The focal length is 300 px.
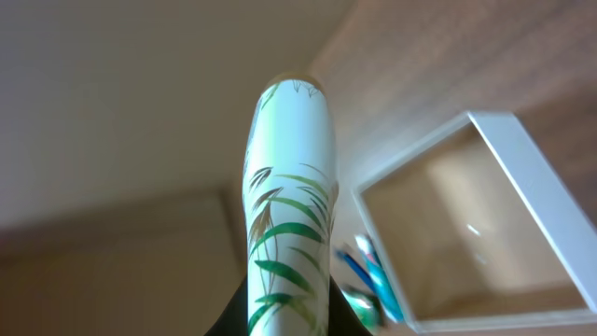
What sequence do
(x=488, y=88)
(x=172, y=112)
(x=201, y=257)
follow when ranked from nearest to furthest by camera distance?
(x=488, y=88) → (x=172, y=112) → (x=201, y=257)

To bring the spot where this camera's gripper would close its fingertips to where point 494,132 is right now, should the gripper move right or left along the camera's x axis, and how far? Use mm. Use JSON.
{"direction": "right", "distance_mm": 192}

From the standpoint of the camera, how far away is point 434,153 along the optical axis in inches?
15.14

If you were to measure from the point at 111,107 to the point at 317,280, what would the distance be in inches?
23.80

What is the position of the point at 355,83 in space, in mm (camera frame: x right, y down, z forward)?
(108, -150, 540)

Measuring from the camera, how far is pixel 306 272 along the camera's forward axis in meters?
0.07

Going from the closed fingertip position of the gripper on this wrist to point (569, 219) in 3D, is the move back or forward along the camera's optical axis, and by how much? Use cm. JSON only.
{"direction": "forward", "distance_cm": 18.2}

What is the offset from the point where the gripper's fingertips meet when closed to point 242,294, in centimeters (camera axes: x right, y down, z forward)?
(-1.2, -0.5, -2.4)

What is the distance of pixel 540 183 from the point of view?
283mm

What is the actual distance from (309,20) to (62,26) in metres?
0.36

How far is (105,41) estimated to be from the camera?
1.393 feet

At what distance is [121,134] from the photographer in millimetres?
631

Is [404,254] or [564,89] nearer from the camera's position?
[564,89]

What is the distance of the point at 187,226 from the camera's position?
1.05 meters

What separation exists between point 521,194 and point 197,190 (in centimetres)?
98.0

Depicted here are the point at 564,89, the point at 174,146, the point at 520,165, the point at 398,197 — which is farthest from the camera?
the point at 174,146

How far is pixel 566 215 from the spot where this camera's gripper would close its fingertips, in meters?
0.31

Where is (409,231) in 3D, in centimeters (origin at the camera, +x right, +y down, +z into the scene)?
(16.6, 9.2, 43.8)

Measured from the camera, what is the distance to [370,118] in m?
0.52

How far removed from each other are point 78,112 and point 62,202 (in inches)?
16.40

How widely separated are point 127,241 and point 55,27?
728mm

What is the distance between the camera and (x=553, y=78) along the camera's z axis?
309mm

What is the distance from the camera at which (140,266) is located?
932 mm

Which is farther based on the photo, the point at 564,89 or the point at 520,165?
the point at 564,89

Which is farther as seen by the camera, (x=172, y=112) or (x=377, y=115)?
(x=172, y=112)

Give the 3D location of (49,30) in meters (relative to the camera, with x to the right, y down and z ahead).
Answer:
(-0.315, -0.176, 0.384)

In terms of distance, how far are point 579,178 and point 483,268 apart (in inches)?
5.96
